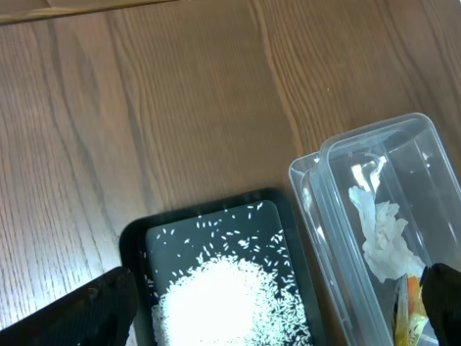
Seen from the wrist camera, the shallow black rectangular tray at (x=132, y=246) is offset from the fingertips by sixteen centimetres left.
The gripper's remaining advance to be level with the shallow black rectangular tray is twenty-one centimetres.
